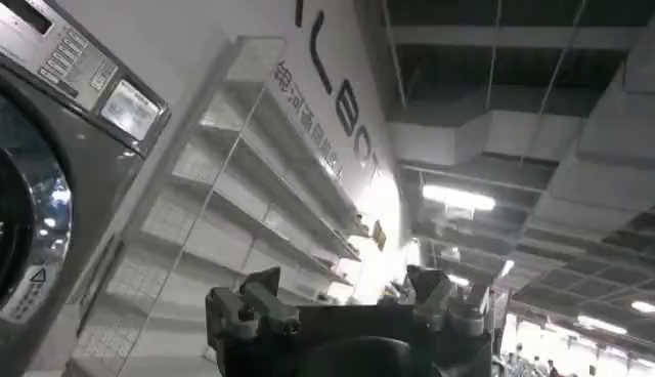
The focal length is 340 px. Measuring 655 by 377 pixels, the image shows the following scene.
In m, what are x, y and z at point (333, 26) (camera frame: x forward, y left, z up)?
(3.087, -0.015, 1.543)

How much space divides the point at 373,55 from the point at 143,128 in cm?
380.5

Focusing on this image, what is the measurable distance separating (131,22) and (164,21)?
6.75 inches

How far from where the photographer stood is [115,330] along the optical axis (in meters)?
1.554

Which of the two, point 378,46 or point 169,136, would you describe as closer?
point 169,136

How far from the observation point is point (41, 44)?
1.788 feet

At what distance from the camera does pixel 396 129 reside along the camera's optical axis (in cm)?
540.2

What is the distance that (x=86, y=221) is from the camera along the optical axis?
0.687 metres

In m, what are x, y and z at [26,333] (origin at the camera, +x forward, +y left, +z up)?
(0.634, 0.576, -0.260)

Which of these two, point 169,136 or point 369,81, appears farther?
point 369,81

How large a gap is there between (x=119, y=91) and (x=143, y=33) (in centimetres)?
107.9

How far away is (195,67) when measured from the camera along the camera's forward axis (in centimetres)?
181.2

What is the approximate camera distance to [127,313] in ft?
5.182

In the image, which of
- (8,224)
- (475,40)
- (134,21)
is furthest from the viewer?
(475,40)

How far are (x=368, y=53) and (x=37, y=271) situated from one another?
3946mm

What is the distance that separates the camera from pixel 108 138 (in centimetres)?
68.3

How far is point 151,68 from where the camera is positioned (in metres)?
1.587

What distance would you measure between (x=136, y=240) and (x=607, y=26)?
3.747 meters

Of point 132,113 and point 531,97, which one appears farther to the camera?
point 531,97

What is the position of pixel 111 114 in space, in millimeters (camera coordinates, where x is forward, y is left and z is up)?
(673, 442, 162)

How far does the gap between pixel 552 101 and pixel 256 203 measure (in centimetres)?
385.9

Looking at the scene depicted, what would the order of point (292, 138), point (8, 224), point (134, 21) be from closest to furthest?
point (8, 224)
point (134, 21)
point (292, 138)

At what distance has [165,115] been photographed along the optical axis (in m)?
0.795
